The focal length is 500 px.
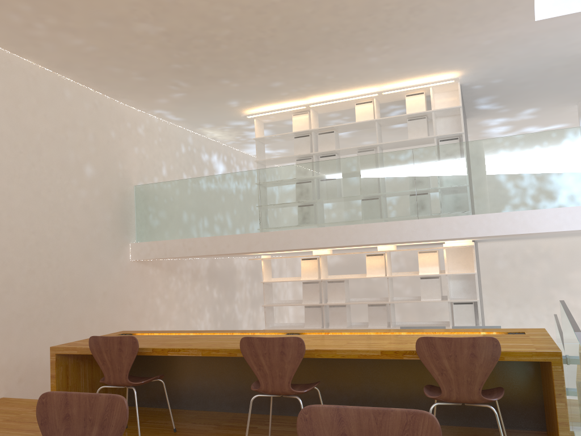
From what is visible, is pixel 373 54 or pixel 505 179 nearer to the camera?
pixel 505 179

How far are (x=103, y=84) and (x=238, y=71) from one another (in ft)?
5.38

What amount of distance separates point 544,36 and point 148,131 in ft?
16.6

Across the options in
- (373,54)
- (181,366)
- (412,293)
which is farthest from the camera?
(412,293)

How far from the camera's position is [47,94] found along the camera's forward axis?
547 cm

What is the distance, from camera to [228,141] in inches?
353

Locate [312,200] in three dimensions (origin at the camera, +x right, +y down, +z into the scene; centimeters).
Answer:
(26, -20, 576)

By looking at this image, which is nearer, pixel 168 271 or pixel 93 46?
pixel 93 46

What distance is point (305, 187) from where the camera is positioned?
5806mm

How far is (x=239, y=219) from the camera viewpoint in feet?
20.0

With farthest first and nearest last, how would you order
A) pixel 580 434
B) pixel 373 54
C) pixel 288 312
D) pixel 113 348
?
pixel 288 312, pixel 373 54, pixel 113 348, pixel 580 434

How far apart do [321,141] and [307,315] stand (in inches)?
95.5

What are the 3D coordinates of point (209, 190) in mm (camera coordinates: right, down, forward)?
(-1007, -343, 6269)

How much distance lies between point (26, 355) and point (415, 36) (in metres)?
5.03

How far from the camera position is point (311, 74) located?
5.99 meters

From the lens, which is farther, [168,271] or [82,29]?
[168,271]

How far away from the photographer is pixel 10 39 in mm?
4835

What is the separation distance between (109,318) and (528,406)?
471 cm

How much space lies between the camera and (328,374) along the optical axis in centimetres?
352

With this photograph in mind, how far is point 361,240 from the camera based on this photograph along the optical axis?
542cm

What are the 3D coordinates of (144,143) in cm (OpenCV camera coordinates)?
(-203, -104, 700)

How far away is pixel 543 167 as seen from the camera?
4.91 m

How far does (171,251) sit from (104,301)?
0.97 m
